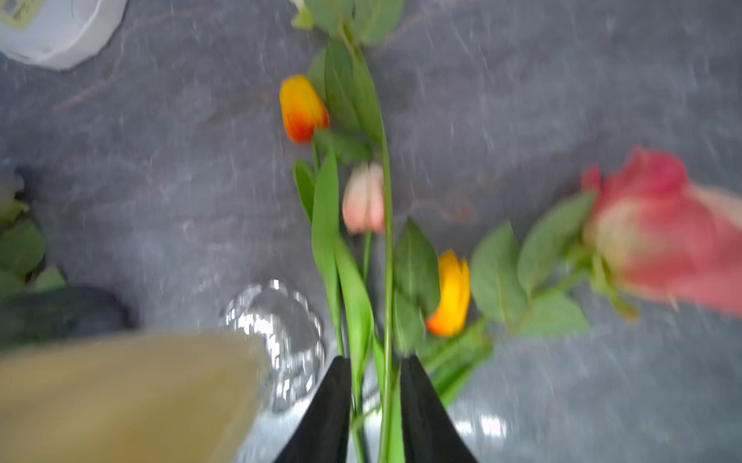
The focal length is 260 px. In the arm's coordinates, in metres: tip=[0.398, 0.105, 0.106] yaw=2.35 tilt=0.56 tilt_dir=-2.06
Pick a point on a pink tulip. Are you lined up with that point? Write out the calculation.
Pink tulip: at (364, 188)
Spot straight below the gripper: (394, 320)
Gap right in the picture ≈ -0.019 m
Gap up in the picture ≈ 0.078 m
Picture right, in the arm's axes = (cos(yaw), sin(yaw)) = (cos(2.35), sin(2.35)) = (-0.703, 0.711)
Picture up, in the arm's axes = (-sin(yaw), cos(yaw)) = (-0.711, -0.703)
Move = gap right × picture right + gap up × picture up = -0.019 × (-0.703, 0.711) + 0.078 × (-0.711, -0.703) = (-0.042, -0.068) m
New position = tip + move = (0.398, 0.105) + (-0.042, -0.068) = (0.356, 0.037) m
Length of the move = √((-0.042)² + (-0.068)²) = 0.080 m
Lined up (within 0.02 m)? 0.080 ≥ 0.02, so no
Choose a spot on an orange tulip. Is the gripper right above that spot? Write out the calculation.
Orange tulip: at (446, 322)
Spot straight below the gripper: (394, 320)
Gap right in the picture ≈ 0.031 m
Gap up in the picture ≈ 0.002 m
Picture right, in the arm's axes = (cos(yaw), sin(yaw)) = (cos(2.35), sin(2.35)) = (-0.703, 0.711)
Picture up, in the arm's axes = (-sin(yaw), cos(yaw)) = (-0.711, -0.703)
Move = gap right × picture right + gap up × picture up = 0.031 × (-0.703, 0.711) + 0.002 × (-0.711, -0.703) = (-0.023, 0.021) m
New position = tip + move = (0.398, 0.105) + (-0.023, 0.021) = (0.375, 0.126) m
Length of the move = √((-0.023)² + 0.021²) = 0.031 m
Lined up (within 0.02 m)? 0.031 ≥ 0.02, so no
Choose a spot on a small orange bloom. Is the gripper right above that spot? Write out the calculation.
Small orange bloom: at (302, 107)
Spot straight below the gripper: (394, 320)
Gap right in the picture ≈ -0.062 m
Gap up in the picture ≈ 0.132 m
Picture right, in the arm's axes = (cos(yaw), sin(yaw)) = (cos(2.35), sin(2.35)) = (-0.703, 0.711)
Picture up, in the arm's axes = (-sin(yaw), cos(yaw)) = (-0.711, -0.703)
Move = gap right × picture right + gap up × picture up = -0.062 × (-0.703, 0.711) + 0.132 × (-0.711, -0.703) = (-0.050, -0.137) m
New position = tip + move = (0.398, 0.105) + (-0.050, -0.137) = (0.348, -0.032) m
Length of the move = √((-0.050)² + (-0.137)²) = 0.146 m
Lined up (within 0.02 m)? 0.146 ≥ 0.02, so no
